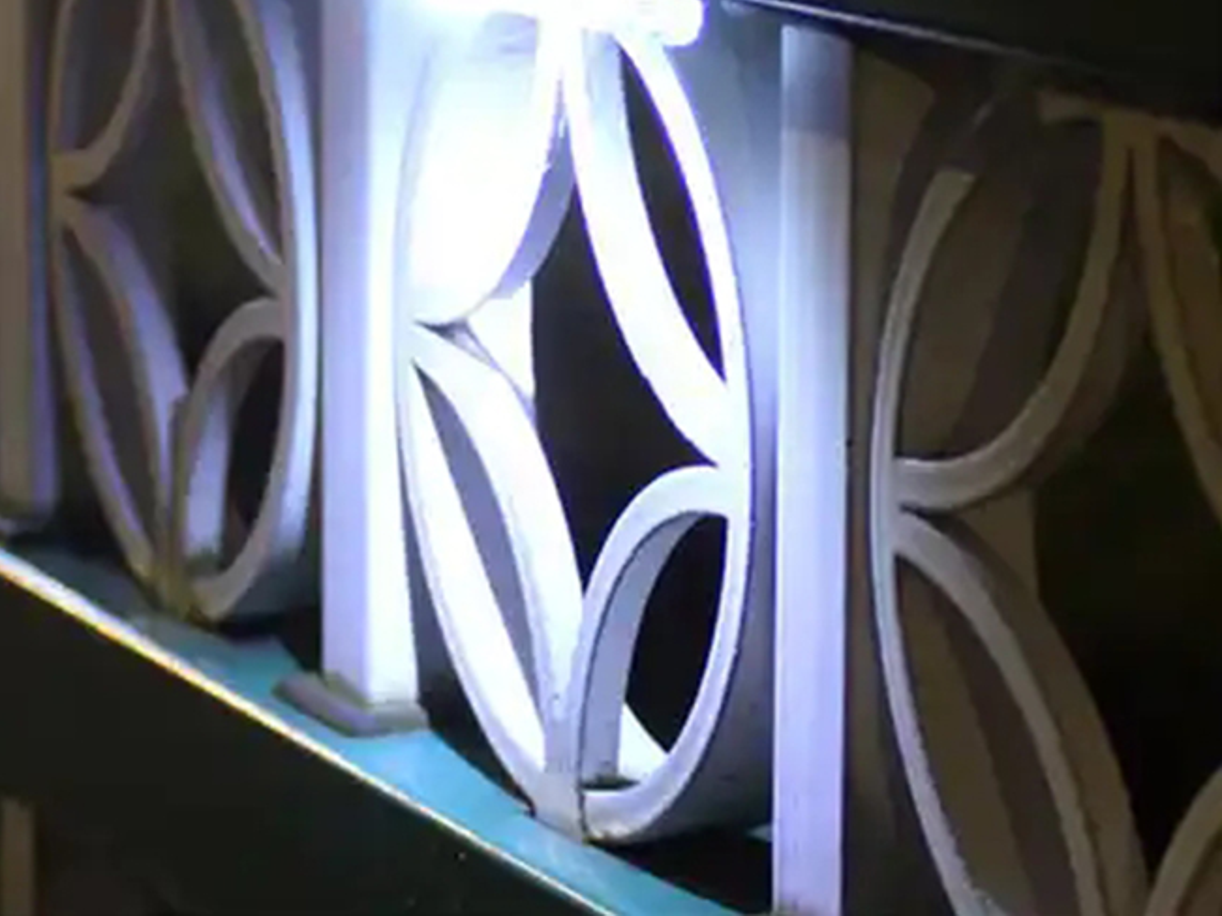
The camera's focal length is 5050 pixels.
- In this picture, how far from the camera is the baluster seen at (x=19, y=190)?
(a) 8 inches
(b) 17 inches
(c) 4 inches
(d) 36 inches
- d
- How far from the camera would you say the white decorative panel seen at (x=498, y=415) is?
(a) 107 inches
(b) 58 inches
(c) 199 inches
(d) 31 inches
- d
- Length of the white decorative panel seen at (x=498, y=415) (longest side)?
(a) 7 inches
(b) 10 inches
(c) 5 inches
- c
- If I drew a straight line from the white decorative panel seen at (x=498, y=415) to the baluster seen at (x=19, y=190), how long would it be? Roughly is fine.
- 6 inches
